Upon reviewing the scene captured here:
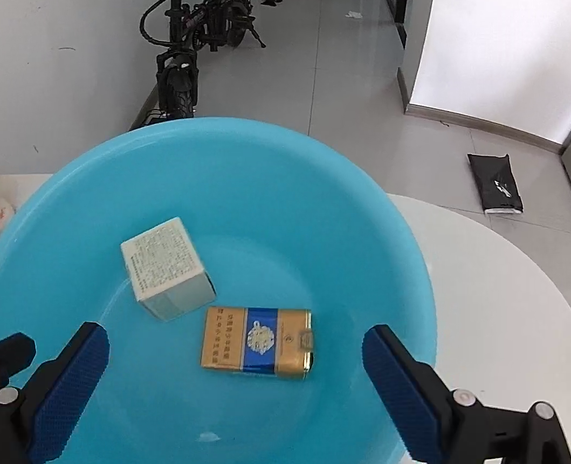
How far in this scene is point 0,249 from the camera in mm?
180

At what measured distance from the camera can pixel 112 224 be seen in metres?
0.255

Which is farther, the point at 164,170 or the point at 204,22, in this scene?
the point at 204,22

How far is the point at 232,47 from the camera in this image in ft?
5.714

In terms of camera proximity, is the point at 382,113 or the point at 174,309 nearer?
the point at 174,309

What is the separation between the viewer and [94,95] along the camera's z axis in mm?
1048

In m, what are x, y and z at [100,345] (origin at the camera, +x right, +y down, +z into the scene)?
(-0.060, 0.038, 0.093)

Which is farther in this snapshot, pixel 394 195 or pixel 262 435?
pixel 394 195

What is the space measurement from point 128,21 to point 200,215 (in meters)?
1.392

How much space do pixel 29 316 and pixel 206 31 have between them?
156.9 centimetres

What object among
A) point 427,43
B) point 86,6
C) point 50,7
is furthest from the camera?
point 427,43

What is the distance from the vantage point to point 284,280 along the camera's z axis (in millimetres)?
286

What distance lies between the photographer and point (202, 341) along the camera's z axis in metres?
0.263

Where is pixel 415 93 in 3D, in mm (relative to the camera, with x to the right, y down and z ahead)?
(606, -613, 1328)

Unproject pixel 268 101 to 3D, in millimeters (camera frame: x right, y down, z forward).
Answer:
(-68, -617, 1483)

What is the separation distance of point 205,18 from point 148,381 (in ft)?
4.708

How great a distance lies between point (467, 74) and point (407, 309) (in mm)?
1425

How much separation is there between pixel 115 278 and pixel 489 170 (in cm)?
142.5

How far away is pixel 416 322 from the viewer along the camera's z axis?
0.532 feet

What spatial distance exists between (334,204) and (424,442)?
17.4 centimetres

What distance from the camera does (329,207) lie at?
9.05 inches

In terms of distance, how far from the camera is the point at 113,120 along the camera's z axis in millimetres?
1210

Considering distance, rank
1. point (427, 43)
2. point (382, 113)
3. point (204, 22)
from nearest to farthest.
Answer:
point (427, 43), point (204, 22), point (382, 113)
